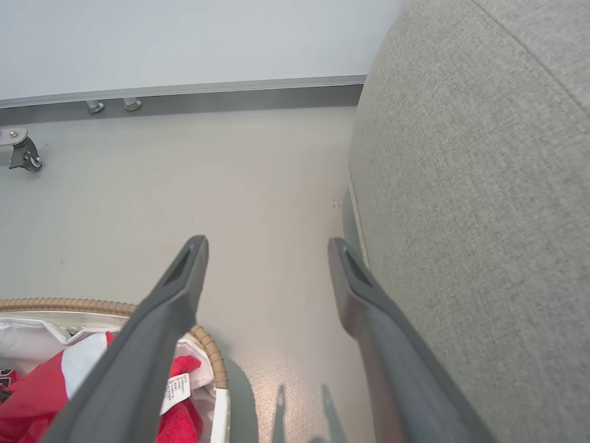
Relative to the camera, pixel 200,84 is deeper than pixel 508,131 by forty-eight centimetres.
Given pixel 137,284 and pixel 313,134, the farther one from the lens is pixel 313,134.
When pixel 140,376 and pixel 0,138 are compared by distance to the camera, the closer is pixel 140,376.
